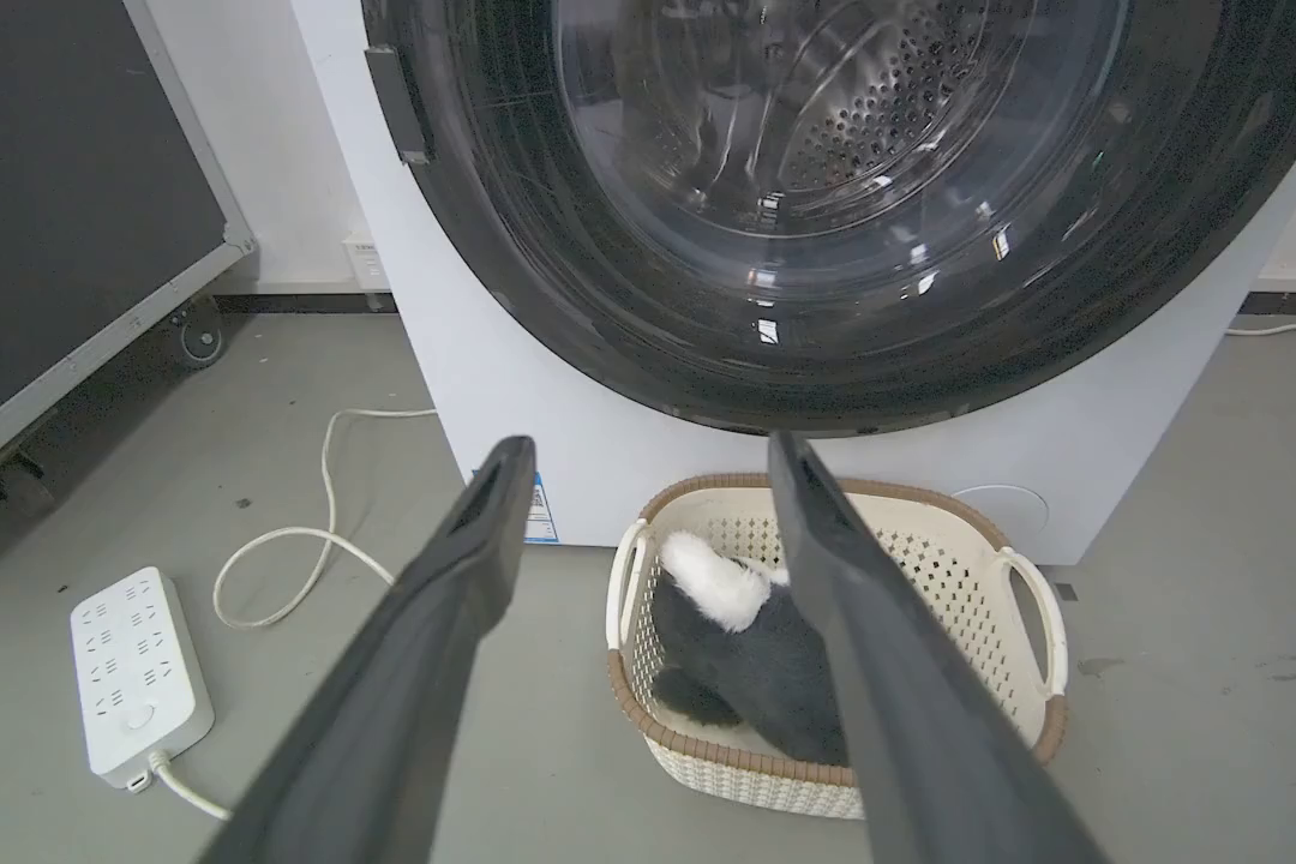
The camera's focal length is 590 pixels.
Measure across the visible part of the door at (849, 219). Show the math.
True size ≈ 45.5 cm
Endpoints: (436, 219), (1251, 219)
Apparent size = 1251 - 436 = 815 px
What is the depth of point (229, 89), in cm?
88.0
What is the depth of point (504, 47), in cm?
32.1
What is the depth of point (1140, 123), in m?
0.291
